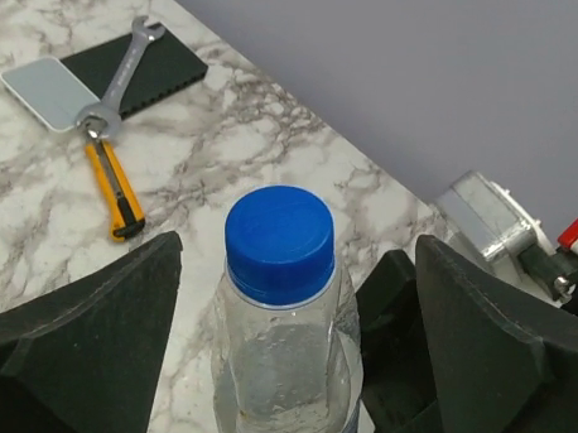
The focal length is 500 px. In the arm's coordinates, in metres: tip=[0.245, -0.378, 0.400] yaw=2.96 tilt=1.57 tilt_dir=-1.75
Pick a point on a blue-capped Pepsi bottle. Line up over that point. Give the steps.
Blue-capped Pepsi bottle: at (285, 356)
Going straight down, the gripper lands at: (297, 245)
Offset right in the picture ≈ 0.011 m (as if seen from straight overhead; perspective puts the point's pixel left of the landing spot)
Offset up in the picture ≈ -0.020 m
Picture right, in the arm's axes = (cos(yaw), sin(yaw)) = (cos(2.96), sin(2.96)) = (-0.984, 0.181)
Picture up, in the arm's axes = (-sin(yaw), cos(yaw)) = (-0.181, -0.984)
Move = offset right × picture right + offset up × picture up = 0.011 × (-0.984, 0.181) + (-0.020) × (-0.181, -0.984) = (-0.007, 0.022) m
New position = tip + move = (0.245, -0.378) + (-0.007, 0.022) = (0.238, -0.356) m
Distance to move = √((-0.007)² + 0.022²) = 0.023 m
Lined up before moving (within 0.02 m)? 0.023 ≥ 0.02, so no
